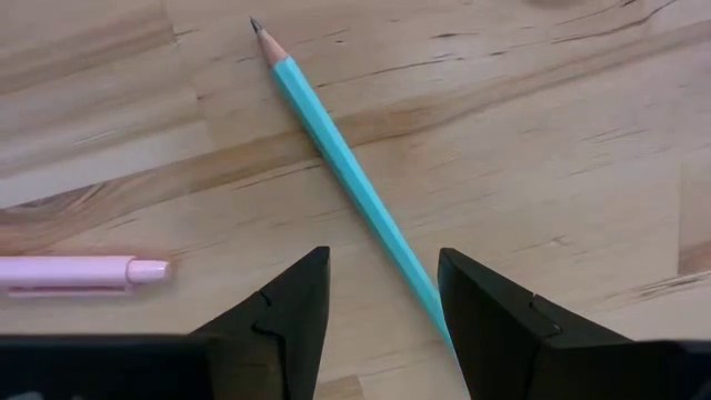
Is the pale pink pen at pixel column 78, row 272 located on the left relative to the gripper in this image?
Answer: yep
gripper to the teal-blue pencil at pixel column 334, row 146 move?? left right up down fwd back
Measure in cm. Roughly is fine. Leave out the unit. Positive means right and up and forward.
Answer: -2, +3, +1
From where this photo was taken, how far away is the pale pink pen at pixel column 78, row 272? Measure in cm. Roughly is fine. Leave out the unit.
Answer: 11
